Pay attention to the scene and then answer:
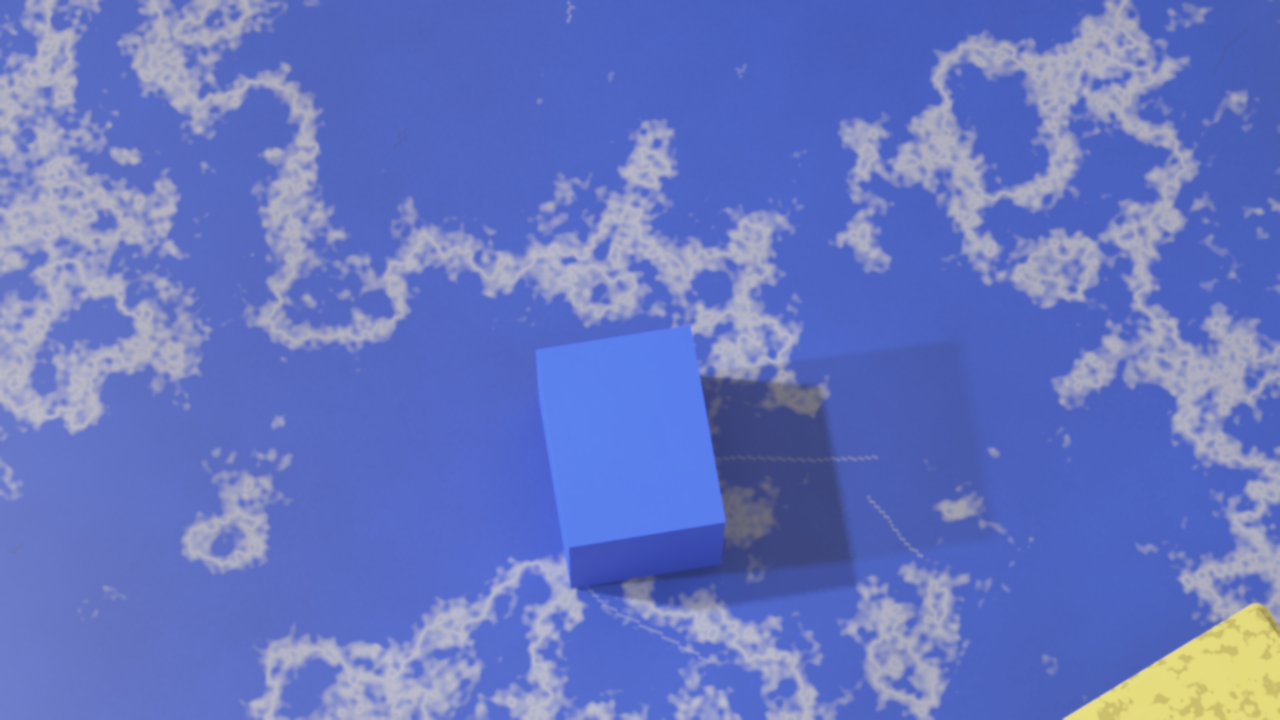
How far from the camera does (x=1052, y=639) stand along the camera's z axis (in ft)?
3.326

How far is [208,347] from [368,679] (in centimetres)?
8.8

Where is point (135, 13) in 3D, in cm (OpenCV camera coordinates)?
(-12.0, -8.3, 105.1)

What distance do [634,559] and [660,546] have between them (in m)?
0.011

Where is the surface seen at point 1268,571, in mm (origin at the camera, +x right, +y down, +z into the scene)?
(145, 49, 1018)

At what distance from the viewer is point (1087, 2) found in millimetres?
1054

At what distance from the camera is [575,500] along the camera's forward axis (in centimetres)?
97.7

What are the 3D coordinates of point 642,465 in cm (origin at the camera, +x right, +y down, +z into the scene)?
(0.1, 2.3, 97.9)

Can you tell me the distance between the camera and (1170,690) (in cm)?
97.6

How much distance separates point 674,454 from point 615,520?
0.020 meters

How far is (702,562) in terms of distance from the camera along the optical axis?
3.322ft

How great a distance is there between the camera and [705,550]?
39.39 inches

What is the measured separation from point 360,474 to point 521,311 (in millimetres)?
54

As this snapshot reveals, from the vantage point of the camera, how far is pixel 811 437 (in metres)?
1.026

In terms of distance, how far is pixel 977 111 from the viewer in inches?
41.20

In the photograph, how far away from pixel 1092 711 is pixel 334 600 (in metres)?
0.176

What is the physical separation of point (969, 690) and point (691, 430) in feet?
0.304

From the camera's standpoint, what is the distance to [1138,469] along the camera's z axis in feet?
3.360
